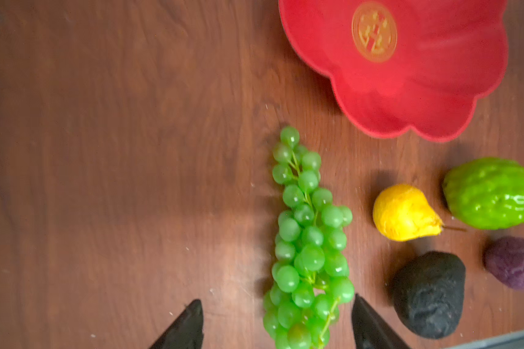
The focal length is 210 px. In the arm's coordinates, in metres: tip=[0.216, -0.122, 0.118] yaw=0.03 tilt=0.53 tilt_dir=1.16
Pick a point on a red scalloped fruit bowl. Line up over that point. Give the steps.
Red scalloped fruit bowl: pixel (411, 59)
Spot straight below the gripper: (249, 245)
Gap right in the picture ≈ 0.192 m
Gap up in the picture ≈ 0.198 m
Picture right, in the arm's axes = (cos(yaw), sin(yaw)) = (cos(0.03), sin(0.03)) = (1.000, 0.030)
Picture up, in the arm's axes = (-sin(yaw), cos(yaw)) = (-0.030, 1.000)
Move = gap right · picture right + gap up · picture up = 0.192 · (1.000, 0.030) + 0.198 · (-0.030, 1.000) = (0.186, 0.204) m
Goal = tip + move = (0.216, -0.122) + (0.186, 0.204) = (0.402, 0.082) m
Distance to move = √(0.186² + 0.204²) = 0.276 m
Lined up before the move (within 0.02 m)? 0.276 ≥ 0.02, so no
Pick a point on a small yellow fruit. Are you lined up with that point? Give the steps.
Small yellow fruit: pixel (404, 218)
Spot straight below the gripper: (249, 245)
Gap right in the picture ≈ 0.143 m
Gap up in the picture ≈ 0.026 m
Picture right, in the arm's axes = (cos(yaw), sin(yaw)) = (cos(0.03), sin(0.03)) = (1.000, 0.030)
Picture up, in the arm's axes = (-sin(yaw), cos(yaw)) = (-0.030, 1.000)
Move = gap right · picture right + gap up · picture up = 0.143 · (1.000, 0.030) + 0.026 · (-0.030, 1.000) = (0.142, 0.030) m
Goal = tip + move = (0.216, -0.122) + (0.142, 0.030) = (0.358, -0.092) m
Distance to move = √(0.142² + 0.030²) = 0.145 m
Lined up (within 0.02 m)? 0.145 ≥ 0.02, so no
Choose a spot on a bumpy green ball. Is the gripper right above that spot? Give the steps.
Bumpy green ball: pixel (492, 191)
Spot straight below the gripper: (249, 245)
Gap right in the picture ≈ 0.245 m
Gap up in the picture ≈ 0.050 m
Picture right, in the arm's axes = (cos(yaw), sin(yaw)) = (cos(0.03), sin(0.03)) = (1.000, 0.030)
Picture up, in the arm's axes = (-sin(yaw), cos(yaw)) = (-0.030, 1.000)
Move = gap right · picture right + gap up · picture up = 0.245 · (1.000, 0.030) + 0.050 · (-0.030, 1.000) = (0.243, 0.057) m
Goal = tip + move = (0.216, -0.122) + (0.243, 0.057) = (0.459, -0.065) m
Distance to move = √(0.243² + 0.057²) = 0.250 m
Lined up (within 0.02 m)? 0.250 ≥ 0.02, so no
